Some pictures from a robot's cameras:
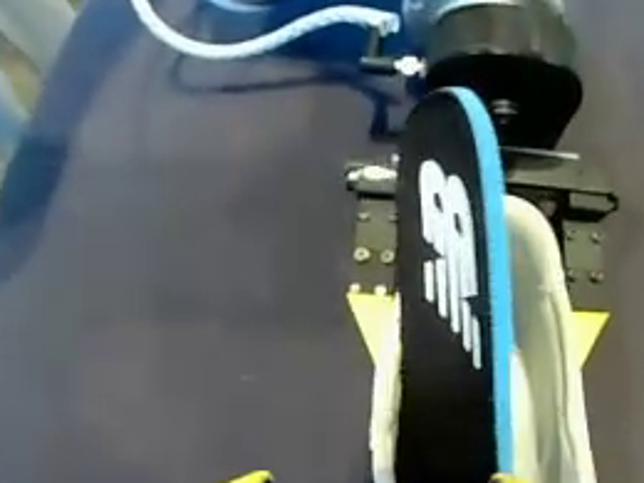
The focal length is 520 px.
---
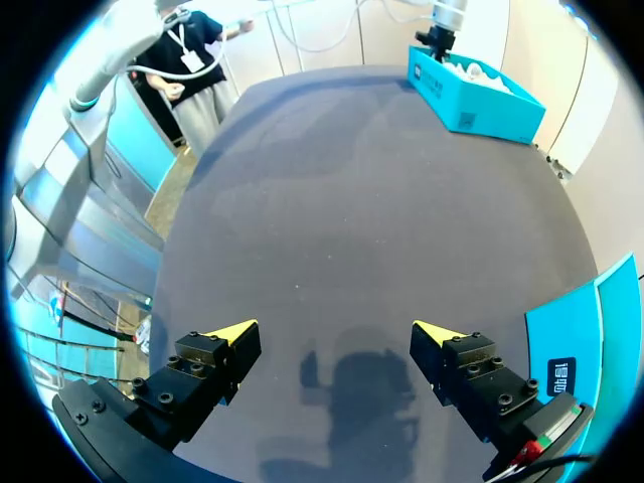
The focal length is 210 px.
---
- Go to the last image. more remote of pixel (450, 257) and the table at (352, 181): The table at (352, 181).
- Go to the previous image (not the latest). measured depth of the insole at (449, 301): 15.1 cm.
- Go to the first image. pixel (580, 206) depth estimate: 22.6 cm.
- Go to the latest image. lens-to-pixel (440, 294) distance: 24.7 cm.
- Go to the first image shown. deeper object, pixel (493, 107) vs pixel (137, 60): Pixel (137, 60).
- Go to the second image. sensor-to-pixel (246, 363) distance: 9.2 cm.
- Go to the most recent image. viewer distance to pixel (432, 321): 23.4 cm.
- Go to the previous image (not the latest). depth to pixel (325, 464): 24.6 cm.
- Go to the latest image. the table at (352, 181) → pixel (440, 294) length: 22.5 cm.
